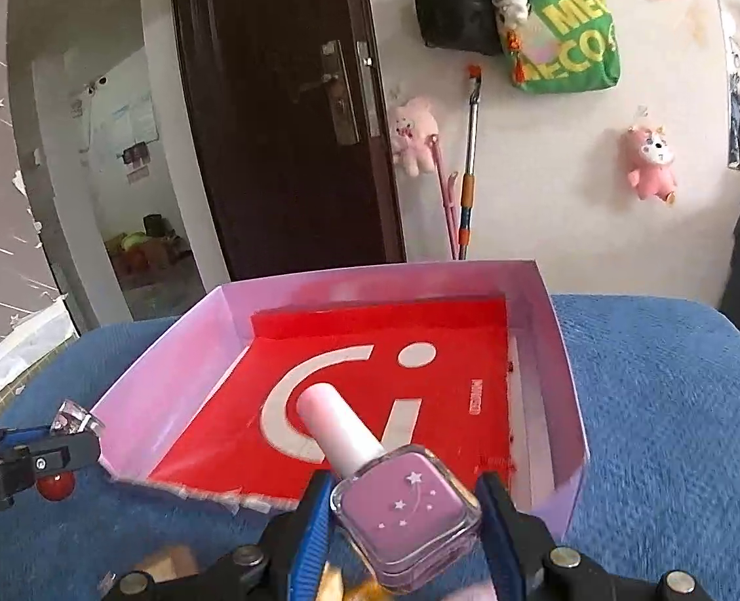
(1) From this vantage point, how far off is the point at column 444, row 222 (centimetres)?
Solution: That's 125.2 centimetres.
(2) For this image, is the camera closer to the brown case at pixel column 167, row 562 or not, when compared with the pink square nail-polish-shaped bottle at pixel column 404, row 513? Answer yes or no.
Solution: no
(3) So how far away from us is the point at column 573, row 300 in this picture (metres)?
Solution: It's 0.392 metres away.
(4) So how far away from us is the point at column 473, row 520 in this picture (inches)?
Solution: 3.5 inches.
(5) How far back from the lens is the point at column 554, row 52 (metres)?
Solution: I'd estimate 0.838 metres.
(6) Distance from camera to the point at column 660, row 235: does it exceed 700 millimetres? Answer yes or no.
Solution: yes
